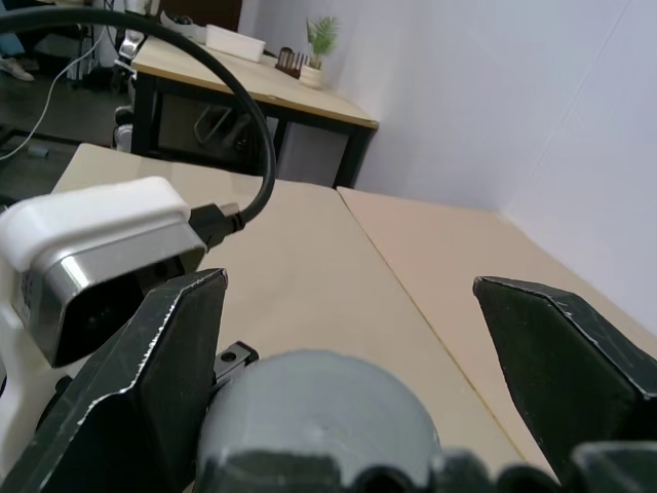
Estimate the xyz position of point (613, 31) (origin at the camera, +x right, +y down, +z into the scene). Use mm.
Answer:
(475, -353, 653)

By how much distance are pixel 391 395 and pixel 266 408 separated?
1.02 inches

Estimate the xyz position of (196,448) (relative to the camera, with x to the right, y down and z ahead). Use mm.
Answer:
(-22, 36, 71)

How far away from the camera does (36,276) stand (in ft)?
0.309

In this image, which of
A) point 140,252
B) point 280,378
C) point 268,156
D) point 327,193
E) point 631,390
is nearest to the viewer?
point 631,390

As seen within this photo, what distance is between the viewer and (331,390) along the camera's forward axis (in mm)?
77

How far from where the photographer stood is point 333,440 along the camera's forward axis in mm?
68

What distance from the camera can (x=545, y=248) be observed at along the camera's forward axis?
2.343ft

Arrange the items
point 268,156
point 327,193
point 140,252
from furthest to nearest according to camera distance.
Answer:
point 327,193
point 268,156
point 140,252

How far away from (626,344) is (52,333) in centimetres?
12.1

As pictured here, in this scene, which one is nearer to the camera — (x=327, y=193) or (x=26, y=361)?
(x=26, y=361)

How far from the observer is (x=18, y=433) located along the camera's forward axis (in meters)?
0.123

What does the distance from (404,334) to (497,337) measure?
304 mm

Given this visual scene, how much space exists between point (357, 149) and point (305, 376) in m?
1.227

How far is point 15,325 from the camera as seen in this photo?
11.2 cm

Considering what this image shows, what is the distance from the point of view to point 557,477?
0.072 metres

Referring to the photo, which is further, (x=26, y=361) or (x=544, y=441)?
(x=26, y=361)

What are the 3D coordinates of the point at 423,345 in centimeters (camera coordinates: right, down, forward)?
(9.5, 9.3, 38.0)

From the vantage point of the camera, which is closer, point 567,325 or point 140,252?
point 567,325

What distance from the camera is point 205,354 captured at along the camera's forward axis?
83 millimetres

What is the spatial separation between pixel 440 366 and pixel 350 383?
30.9cm

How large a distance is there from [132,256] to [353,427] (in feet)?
0.228

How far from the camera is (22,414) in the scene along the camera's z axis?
0.400ft
